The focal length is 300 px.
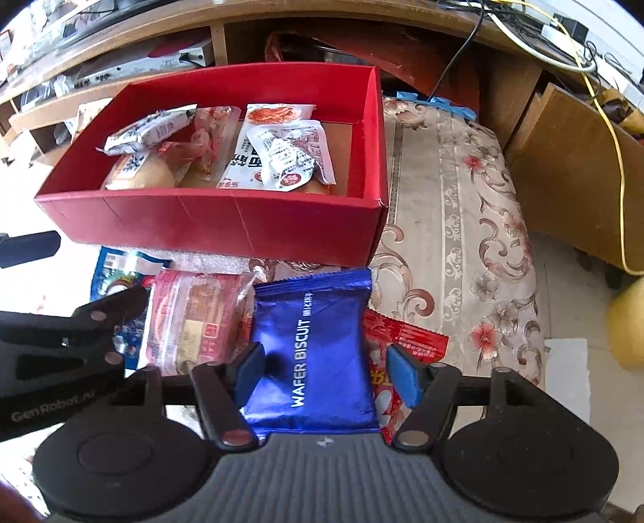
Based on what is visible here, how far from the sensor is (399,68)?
1.001 ft

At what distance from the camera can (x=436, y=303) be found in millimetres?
195

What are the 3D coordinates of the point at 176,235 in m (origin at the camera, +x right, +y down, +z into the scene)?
(-0.103, -0.030, 0.188)

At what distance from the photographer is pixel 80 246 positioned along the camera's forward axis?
0.210 meters

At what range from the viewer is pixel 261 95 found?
0.259 meters

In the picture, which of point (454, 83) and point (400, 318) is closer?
point (400, 318)

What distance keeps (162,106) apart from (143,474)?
0.358 m

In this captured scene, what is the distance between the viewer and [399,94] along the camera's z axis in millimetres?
321

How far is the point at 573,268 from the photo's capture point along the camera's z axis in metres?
0.513

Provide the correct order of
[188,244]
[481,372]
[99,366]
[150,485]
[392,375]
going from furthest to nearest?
[188,244] → [481,372] → [392,375] → [99,366] → [150,485]

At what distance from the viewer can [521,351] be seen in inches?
7.01

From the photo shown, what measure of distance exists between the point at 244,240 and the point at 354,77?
0.192m

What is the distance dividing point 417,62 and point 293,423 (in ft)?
1.393

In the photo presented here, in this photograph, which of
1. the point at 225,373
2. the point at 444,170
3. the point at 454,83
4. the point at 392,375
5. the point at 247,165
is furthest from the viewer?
the point at 454,83

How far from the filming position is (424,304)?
195 millimetres

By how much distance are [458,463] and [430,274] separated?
171 mm

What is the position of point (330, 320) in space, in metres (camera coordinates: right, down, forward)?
(0.003, 0.019, 0.141)

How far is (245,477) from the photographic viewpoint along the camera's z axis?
4.4cm

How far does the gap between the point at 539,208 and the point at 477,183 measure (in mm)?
203

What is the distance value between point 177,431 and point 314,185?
0.187 metres

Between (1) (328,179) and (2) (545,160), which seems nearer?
(1) (328,179)

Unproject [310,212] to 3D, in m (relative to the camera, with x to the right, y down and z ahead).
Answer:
(-0.008, -0.035, 0.155)

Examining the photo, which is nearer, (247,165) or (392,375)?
(392,375)
